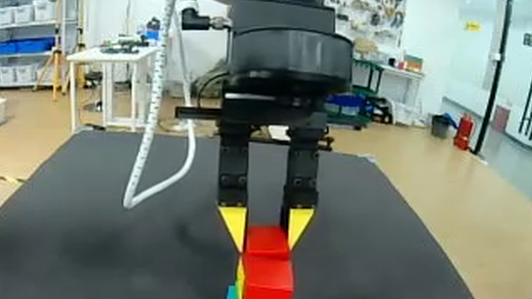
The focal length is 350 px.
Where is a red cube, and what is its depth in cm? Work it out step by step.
Pixel: (269, 276)
Edges: (245, 285), (293, 287)
Apparent span = sqrt((293 - 245)**2 + (287 - 285)**2) = 48 px
Actual span ~ 3.1 cm
Distance from the camera = focal length * actual span / apparent span = 350 * 3.1 / 48 = 22.6 cm
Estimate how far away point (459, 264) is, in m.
1.68
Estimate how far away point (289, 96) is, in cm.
22.2
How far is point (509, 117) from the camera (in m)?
3.13
